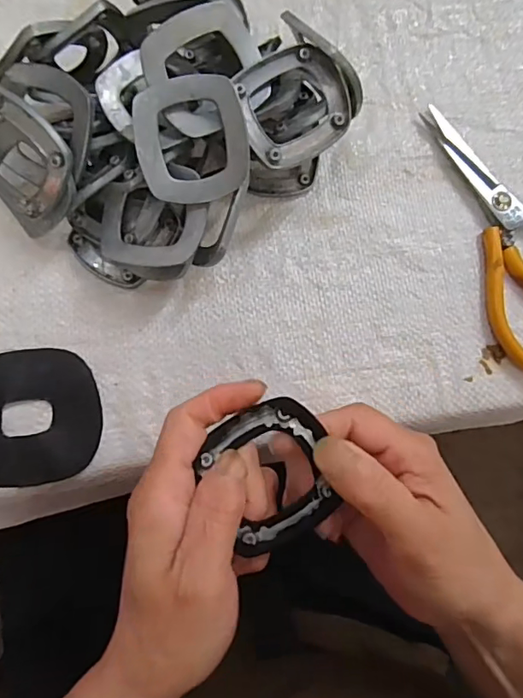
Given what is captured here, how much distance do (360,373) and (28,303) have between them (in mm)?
204

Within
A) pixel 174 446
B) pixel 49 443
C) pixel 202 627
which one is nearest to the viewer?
pixel 202 627

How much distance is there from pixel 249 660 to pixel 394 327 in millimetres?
240

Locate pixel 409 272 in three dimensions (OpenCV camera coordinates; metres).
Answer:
(0.094, -0.049, 0.314)

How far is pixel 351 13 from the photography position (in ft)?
1.08

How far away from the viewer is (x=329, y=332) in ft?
1.00

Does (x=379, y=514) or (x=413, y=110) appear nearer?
(x=379, y=514)

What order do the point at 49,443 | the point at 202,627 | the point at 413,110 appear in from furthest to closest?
the point at 413,110 → the point at 49,443 → the point at 202,627

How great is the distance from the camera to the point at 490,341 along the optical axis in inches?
12.24

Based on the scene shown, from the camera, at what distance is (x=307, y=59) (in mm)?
257

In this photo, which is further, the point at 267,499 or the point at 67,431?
the point at 67,431

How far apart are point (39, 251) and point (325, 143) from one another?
7.11 inches

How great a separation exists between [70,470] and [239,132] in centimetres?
20.8

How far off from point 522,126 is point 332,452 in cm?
26.9

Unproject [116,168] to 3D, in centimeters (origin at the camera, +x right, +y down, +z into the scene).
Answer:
(-7.9, -9.8, 26.4)

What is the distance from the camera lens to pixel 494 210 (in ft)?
1.02

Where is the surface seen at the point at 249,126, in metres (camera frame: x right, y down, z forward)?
(-0.006, -0.117, 0.256)

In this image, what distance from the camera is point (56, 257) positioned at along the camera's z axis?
299 mm

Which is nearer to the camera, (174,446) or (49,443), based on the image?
(174,446)

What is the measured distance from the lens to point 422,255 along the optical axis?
316 millimetres

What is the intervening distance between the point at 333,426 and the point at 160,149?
0.541ft

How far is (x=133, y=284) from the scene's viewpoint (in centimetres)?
29.6

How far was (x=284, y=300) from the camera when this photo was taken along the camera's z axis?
0.31 meters
